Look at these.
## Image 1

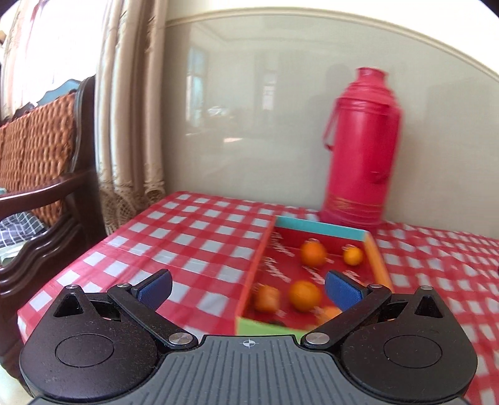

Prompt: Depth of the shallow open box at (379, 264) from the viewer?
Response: About 27.9 cm

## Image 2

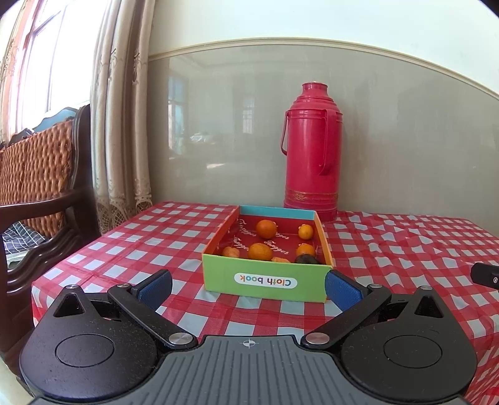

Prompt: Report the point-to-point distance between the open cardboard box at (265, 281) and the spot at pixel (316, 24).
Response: About 78.0 cm

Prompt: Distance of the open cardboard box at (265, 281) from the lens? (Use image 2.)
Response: About 28.1 cm

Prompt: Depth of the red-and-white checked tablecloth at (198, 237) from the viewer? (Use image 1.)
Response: About 42.4 cm

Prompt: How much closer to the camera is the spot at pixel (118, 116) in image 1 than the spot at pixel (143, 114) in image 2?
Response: 16.2 cm

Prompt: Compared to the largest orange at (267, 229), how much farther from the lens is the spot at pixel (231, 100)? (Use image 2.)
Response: About 21.0 cm

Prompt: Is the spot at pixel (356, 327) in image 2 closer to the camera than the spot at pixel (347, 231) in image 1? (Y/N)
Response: Y

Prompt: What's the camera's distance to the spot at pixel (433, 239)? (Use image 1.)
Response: About 45.6 cm

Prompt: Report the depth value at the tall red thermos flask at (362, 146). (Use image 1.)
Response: About 39.3 cm

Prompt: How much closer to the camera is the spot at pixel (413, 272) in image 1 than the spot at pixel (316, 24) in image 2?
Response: 20.3 cm

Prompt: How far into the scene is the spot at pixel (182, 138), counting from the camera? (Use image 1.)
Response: About 64.1 cm

